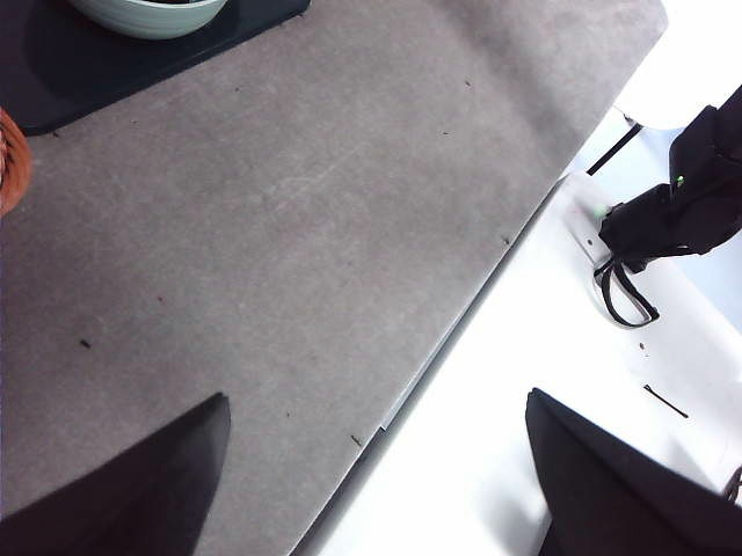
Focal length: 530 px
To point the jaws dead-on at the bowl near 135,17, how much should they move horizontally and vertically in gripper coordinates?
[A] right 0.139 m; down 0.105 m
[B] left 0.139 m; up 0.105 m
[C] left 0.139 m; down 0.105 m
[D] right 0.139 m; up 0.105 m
B
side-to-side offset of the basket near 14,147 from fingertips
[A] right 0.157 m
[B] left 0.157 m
B
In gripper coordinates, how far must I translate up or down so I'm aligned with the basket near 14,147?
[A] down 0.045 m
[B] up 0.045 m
B
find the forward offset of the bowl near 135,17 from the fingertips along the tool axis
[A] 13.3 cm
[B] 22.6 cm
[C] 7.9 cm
B
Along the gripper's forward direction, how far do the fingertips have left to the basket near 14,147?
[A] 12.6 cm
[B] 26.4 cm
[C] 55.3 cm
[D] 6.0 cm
A
